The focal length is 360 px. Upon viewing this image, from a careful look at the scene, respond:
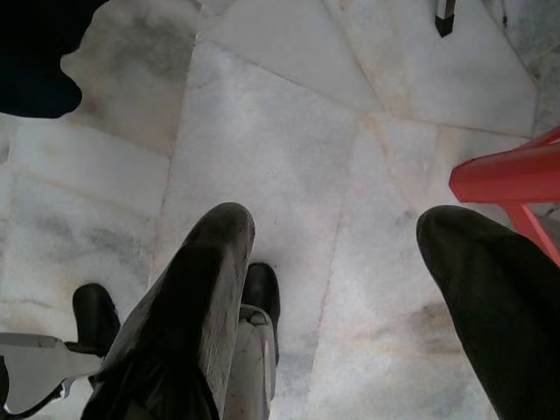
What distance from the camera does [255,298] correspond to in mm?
580

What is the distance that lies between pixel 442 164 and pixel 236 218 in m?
0.609

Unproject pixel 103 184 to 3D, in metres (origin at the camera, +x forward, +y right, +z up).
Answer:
(0.632, -0.313, 0.044)

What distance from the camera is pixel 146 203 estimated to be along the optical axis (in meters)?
0.630

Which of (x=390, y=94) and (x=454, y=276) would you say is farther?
(x=390, y=94)

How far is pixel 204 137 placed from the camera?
629 mm

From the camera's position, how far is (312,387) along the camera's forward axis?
62.2 cm

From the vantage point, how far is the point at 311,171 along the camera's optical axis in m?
0.623

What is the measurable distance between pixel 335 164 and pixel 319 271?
0.189 meters

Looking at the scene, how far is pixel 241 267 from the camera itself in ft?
0.296

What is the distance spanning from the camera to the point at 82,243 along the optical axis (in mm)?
632

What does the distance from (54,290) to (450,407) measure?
72.5 centimetres

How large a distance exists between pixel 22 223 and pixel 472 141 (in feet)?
2.667

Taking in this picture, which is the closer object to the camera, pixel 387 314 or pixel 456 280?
pixel 456 280

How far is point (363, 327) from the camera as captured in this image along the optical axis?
0.618 metres

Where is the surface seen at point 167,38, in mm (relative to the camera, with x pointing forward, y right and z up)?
(635, -201, 307)

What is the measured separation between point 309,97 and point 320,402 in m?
0.537

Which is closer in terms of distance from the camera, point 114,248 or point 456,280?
point 456,280

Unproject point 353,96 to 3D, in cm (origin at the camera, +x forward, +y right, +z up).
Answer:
(62.3, 13.2, 19.7)

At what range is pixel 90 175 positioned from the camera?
0.633 metres

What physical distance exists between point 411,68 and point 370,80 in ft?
0.246
